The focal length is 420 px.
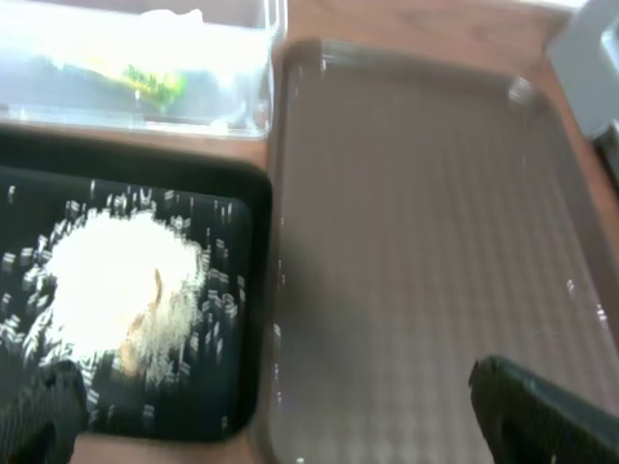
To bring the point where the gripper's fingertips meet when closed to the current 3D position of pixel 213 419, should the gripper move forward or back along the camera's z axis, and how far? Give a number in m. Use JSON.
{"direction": "forward", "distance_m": 0.154}

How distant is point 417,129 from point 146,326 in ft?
0.999

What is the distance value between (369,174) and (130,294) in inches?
8.63

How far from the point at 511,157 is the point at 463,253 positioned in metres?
0.134

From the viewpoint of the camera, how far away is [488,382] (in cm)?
9.3

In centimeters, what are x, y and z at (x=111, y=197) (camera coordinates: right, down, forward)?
(-14.8, -2.6, 30.1)

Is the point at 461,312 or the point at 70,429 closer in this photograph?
the point at 70,429

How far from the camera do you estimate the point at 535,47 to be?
1.772 feet

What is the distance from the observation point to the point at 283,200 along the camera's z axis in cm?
33.7

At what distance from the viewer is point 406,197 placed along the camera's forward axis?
0.369 metres

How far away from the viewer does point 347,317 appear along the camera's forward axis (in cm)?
30.2

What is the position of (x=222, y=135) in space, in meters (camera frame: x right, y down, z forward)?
(-0.075, -0.082, 0.353)

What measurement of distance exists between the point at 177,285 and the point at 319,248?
110 mm

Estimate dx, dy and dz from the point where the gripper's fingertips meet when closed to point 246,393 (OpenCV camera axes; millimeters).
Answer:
(-29, 64, 156)

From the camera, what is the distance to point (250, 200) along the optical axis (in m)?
0.322

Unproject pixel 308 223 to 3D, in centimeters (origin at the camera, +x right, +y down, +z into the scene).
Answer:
(-0.1, -0.7, 33.3)

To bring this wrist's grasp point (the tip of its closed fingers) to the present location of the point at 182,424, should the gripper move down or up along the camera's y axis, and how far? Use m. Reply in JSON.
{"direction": "down", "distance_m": 0.081}

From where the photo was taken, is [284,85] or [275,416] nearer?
[275,416]

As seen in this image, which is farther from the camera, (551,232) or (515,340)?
(551,232)

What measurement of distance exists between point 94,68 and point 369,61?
0.874 feet

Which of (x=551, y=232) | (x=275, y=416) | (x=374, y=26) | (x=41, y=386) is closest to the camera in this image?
(x=41, y=386)

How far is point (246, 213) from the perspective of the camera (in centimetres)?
32.4

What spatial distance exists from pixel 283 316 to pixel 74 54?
284 millimetres

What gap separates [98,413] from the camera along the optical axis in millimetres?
234

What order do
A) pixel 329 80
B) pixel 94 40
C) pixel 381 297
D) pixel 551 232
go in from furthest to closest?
pixel 329 80 → pixel 551 232 → pixel 94 40 → pixel 381 297

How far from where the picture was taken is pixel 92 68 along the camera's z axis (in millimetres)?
342

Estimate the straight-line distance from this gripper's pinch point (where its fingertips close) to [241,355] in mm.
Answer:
186
